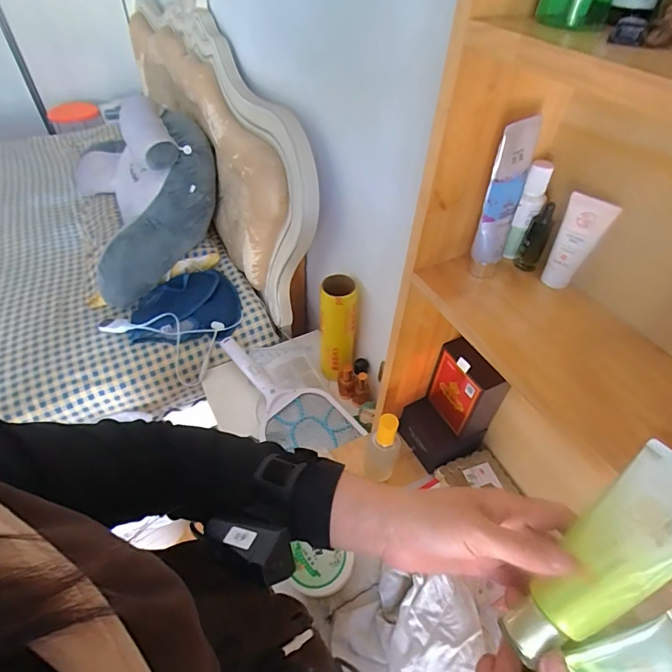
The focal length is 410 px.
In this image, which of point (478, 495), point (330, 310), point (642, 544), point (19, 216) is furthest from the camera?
point (19, 216)

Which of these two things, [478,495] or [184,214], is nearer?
[478,495]

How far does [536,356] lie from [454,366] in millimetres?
216

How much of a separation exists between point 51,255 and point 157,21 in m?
1.199

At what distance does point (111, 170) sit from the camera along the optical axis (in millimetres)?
1419

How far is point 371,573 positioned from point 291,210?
2.485ft

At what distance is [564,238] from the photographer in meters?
0.421

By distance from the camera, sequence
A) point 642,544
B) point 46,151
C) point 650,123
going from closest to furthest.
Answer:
point 642,544 → point 650,123 → point 46,151

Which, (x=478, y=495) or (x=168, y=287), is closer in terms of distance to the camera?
(x=478, y=495)

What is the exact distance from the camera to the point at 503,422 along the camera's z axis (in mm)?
657

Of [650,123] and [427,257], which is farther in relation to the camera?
[427,257]

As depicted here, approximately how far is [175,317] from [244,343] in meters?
0.204

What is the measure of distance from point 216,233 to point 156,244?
11.34 inches

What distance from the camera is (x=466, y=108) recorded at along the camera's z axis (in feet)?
1.156

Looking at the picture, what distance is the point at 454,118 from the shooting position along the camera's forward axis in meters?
0.356

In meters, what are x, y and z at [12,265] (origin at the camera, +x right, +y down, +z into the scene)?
(-1.135, -0.246, 1.446)

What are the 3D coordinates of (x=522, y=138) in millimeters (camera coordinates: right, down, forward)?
(165, -175, 365)

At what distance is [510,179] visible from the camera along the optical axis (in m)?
0.387

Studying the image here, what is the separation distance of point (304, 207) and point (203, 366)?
527 millimetres

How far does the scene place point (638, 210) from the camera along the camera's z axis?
0.382 meters

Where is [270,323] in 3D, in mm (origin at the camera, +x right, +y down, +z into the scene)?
(-196, -37, 1224)

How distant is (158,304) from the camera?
1.230 metres

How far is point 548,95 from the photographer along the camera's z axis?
391 mm
